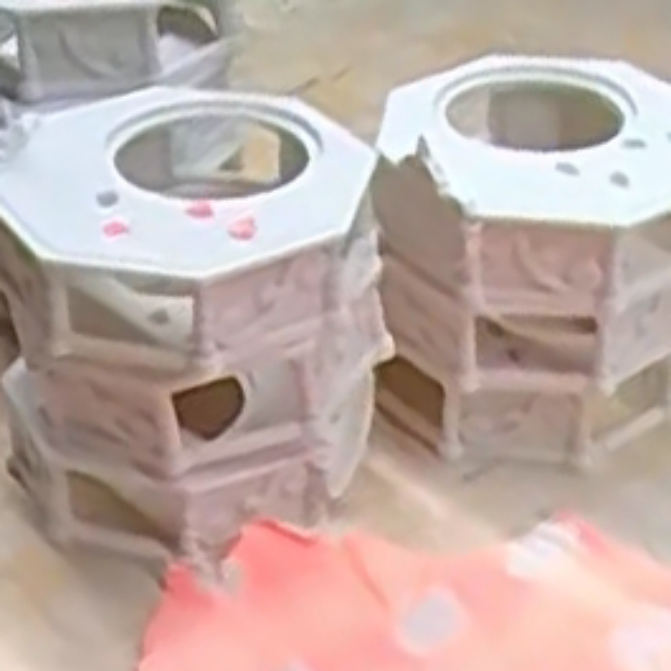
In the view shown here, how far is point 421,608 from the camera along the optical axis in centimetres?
51.1

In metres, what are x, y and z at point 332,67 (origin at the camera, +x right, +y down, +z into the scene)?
(-0.001, -0.141, 0.848)

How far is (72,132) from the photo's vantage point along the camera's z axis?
0.524 m

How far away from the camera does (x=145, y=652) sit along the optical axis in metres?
0.488

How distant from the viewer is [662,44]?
852 millimetres

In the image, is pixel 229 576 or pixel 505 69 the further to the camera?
pixel 505 69

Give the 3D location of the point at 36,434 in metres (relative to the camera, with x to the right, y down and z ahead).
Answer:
(-0.099, 0.033, 0.538)

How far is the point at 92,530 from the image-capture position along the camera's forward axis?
536 mm

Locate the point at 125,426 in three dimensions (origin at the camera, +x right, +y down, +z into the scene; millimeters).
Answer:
(-65, 28, 502)

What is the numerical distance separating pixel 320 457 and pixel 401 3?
1.500 feet

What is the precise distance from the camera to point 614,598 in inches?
19.86

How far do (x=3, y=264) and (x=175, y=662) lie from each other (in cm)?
13.3

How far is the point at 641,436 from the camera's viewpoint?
1.932 ft

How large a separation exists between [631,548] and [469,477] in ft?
0.230

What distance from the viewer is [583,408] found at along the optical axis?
22.41 inches

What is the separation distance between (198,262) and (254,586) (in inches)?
4.36

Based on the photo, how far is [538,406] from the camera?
0.563 m

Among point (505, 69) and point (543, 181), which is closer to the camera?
point (543, 181)

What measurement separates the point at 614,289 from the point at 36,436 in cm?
19.4

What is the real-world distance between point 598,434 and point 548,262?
0.086 metres
